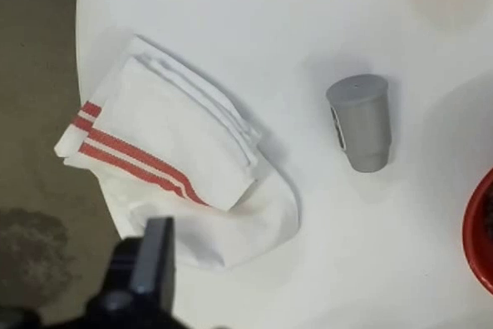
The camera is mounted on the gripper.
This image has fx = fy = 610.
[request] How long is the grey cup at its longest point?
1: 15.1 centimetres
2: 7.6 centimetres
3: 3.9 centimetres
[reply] 2
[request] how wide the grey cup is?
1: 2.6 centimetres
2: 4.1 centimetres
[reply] 2
